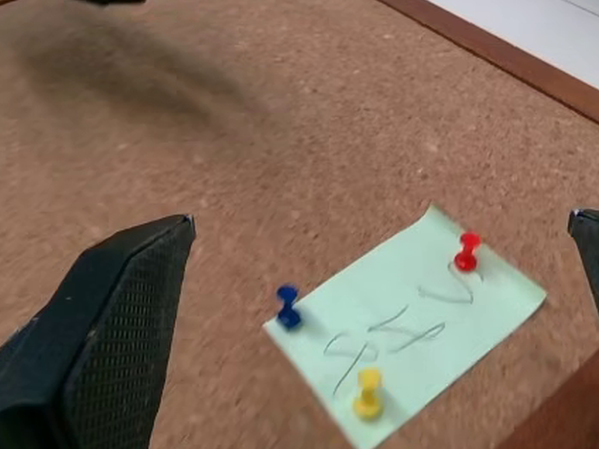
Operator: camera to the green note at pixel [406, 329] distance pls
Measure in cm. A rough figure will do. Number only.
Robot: 17
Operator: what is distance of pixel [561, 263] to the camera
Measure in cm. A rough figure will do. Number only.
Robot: 18
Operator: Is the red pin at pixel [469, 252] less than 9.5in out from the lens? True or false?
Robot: true
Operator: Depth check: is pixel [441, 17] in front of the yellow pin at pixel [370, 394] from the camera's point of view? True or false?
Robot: false
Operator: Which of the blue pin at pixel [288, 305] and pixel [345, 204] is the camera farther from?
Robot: pixel [345, 204]
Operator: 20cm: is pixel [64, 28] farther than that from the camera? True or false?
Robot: true
